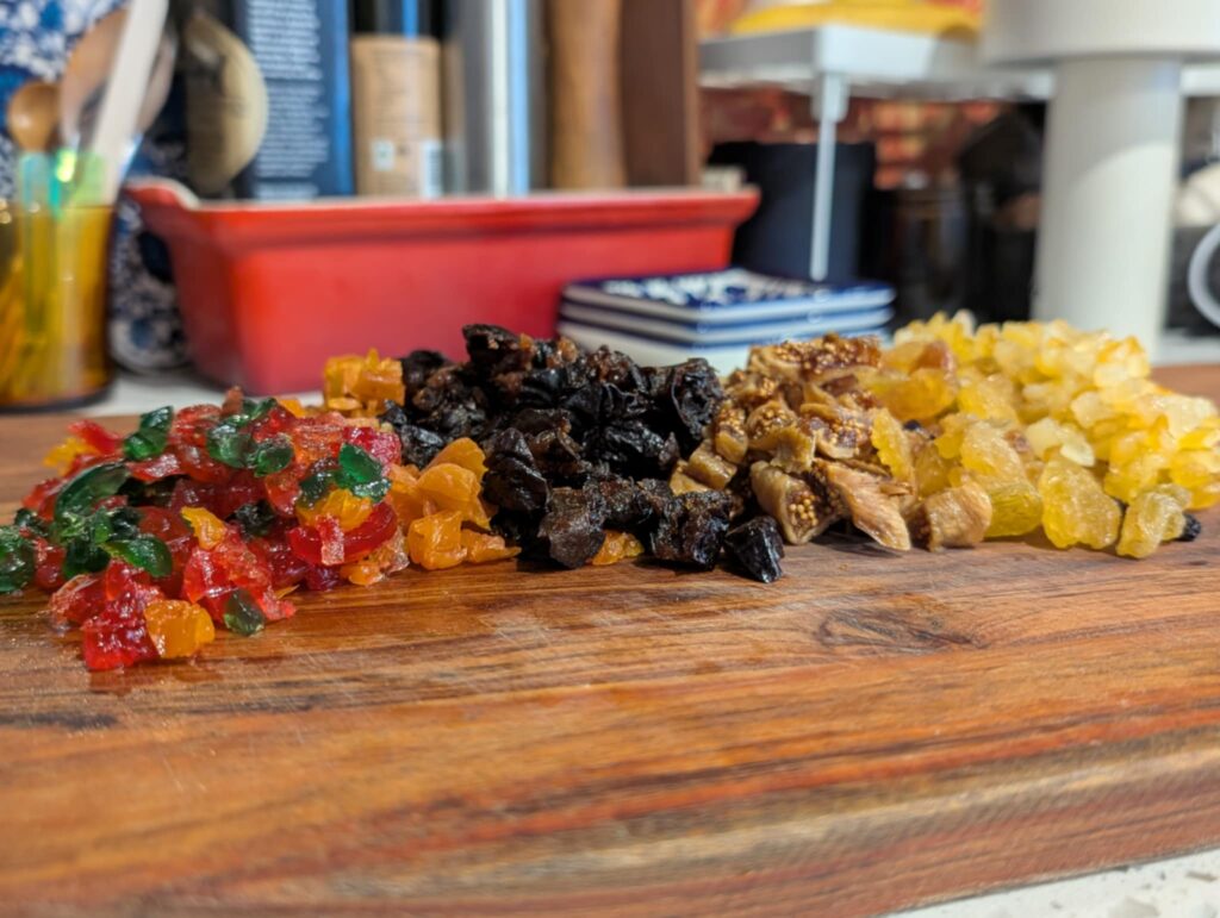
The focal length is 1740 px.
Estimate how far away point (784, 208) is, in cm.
81.7
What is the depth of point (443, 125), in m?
0.739
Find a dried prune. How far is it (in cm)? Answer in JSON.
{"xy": [692, 400], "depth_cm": 50.8}
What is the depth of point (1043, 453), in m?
0.523
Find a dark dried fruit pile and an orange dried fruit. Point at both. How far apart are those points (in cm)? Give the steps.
Dark dried fruit pile: at (578, 450), depth ≈ 49.1 cm
Orange dried fruit: at (454, 492), depth ≈ 47.4 cm
Offset across the image ≈ 3.5 cm
Depth offset = 49.1 - 47.4 = 1.7 cm
Straight-line distance = sqrt(offset across the image^2 + depth offset^2) = sqrt(3.5^2 + 1.7^2) = 3.9 cm
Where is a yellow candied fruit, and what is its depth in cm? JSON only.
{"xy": [1076, 506], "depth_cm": 49.3}
